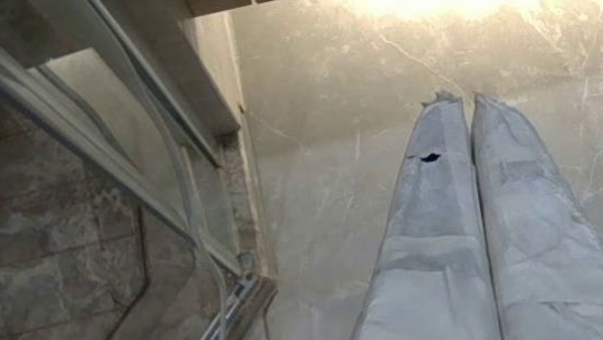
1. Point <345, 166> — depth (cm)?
83.3 centimetres.
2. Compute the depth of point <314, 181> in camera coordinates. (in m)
0.833 metres.
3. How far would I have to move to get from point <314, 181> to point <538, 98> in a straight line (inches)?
11.1 inches.
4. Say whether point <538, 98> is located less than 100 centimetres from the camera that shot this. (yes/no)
Yes.
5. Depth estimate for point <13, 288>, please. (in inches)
31.9 inches.
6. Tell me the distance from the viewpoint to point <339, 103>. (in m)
0.862 metres.
